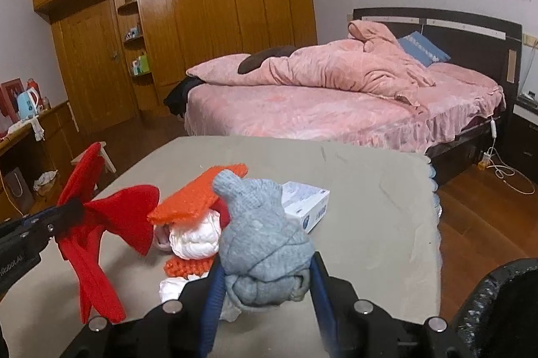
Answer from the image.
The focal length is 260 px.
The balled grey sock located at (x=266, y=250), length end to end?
58 millimetres end to end.
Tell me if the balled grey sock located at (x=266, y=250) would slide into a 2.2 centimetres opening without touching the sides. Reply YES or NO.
NO
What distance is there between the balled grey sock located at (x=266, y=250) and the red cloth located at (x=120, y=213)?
It comes to 164 millimetres.
